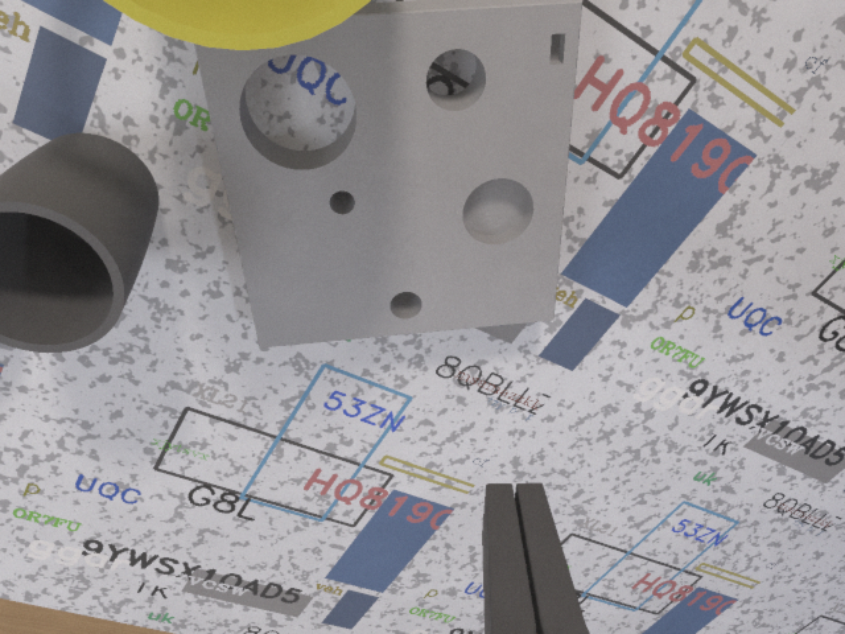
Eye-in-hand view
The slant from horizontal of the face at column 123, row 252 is 90 deg.
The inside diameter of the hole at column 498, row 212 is 3 cm.
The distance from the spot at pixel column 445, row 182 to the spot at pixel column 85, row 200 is 12 cm.
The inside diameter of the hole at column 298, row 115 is 4 cm.
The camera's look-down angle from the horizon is 55 deg.
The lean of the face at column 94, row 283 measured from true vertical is 3 deg.
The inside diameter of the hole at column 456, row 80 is 2 cm.
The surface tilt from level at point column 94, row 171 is 87 deg.
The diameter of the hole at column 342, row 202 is 1 cm.
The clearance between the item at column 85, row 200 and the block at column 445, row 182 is 3 cm.
